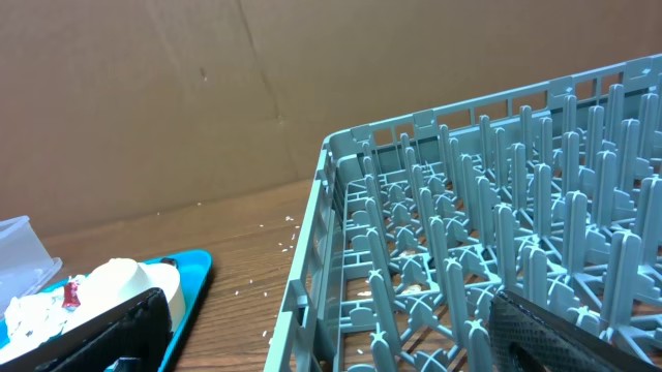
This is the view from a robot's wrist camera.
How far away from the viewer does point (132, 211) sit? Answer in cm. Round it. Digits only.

72

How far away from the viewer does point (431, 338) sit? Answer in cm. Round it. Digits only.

28

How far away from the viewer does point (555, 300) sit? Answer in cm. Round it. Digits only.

24

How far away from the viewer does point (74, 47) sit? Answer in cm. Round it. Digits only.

56

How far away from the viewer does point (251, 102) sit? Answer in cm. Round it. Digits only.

59

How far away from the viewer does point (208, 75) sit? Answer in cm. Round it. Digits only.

57

